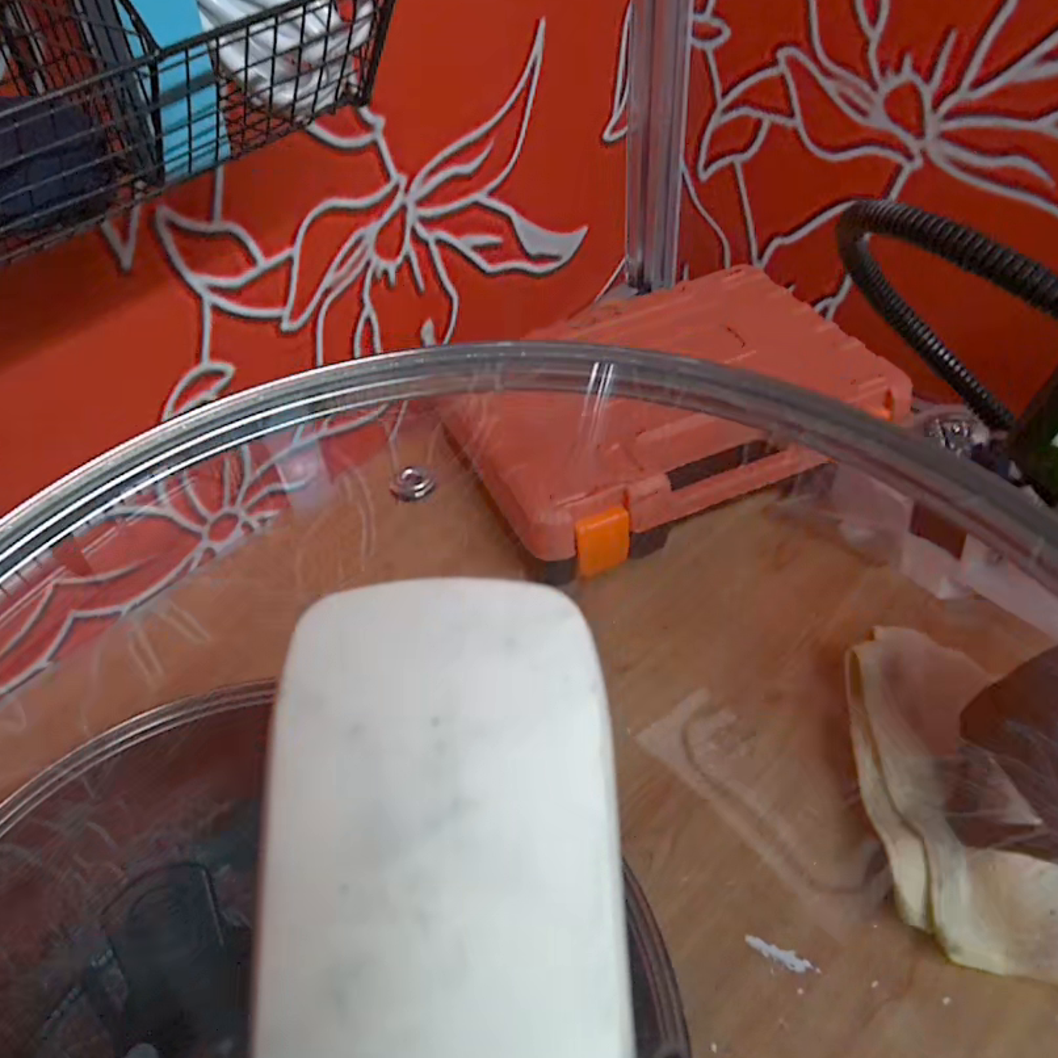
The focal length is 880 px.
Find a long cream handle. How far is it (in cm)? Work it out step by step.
Location: (441, 857)
Opposite edges: (252, 993), (629, 993)
Span in pixels = 629 - 252 = 377 px
Actual span: about 3.7 cm
Depth = focal length * actual span / span in pixels = 880 * 3.7 / 377 = 8.6 cm
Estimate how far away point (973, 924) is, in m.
0.355
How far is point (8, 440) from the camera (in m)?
0.506
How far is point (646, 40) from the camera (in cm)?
69.9
